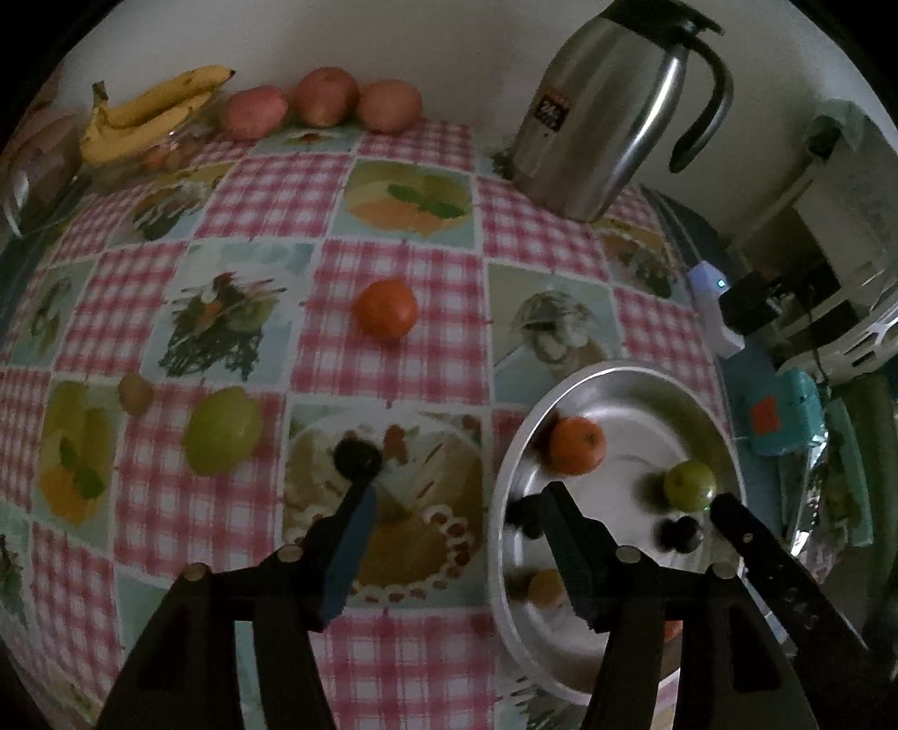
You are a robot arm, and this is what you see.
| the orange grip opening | 1.5 in |
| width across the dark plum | 1.0 in |
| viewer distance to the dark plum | 6.5 in |
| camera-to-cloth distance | 9.1 in |
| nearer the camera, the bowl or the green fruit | The green fruit |
